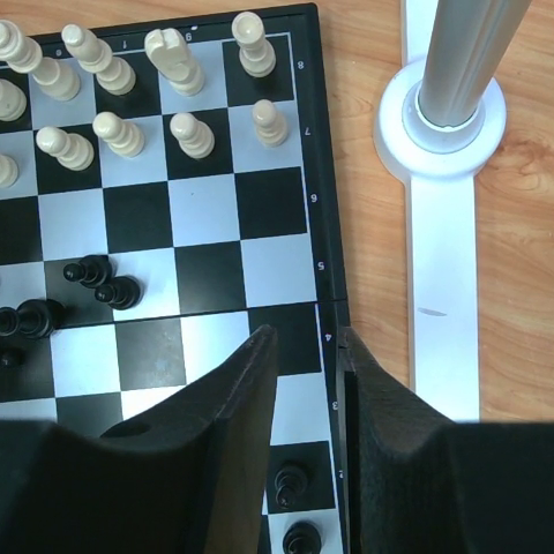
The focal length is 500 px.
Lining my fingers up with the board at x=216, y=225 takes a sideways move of 0.05 meters left.
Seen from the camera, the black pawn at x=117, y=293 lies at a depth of 0.22 meters.
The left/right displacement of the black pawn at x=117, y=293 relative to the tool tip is 0.09 meters left.
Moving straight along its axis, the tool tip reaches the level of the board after 0.09 meters.
